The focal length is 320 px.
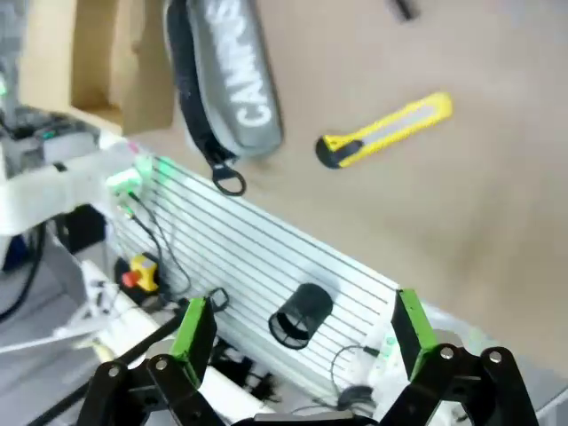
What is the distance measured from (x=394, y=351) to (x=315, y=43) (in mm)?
444

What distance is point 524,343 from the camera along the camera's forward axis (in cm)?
27.6

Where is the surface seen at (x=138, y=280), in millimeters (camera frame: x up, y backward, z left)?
(-165, -819, 399)

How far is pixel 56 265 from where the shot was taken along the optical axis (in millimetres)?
3642

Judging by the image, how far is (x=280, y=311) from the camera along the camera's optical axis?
0.530m

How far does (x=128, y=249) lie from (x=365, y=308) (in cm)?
72.9

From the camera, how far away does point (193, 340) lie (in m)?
0.110

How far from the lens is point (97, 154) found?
27.00 inches

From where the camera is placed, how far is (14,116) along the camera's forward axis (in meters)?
1.660

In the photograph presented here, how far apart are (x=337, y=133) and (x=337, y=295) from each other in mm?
338

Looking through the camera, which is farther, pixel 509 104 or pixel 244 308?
pixel 244 308

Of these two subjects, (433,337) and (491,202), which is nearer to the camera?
(433,337)

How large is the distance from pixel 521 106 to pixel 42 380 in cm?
307.5

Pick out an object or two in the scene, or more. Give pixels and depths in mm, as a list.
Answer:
- utility knife (386, 129): 288 mm

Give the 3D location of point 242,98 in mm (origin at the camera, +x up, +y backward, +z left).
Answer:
(127, -319, 43)

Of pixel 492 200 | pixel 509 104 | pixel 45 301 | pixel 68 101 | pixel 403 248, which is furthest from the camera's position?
pixel 45 301

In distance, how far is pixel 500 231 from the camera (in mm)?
262

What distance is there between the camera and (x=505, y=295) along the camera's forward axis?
277 mm
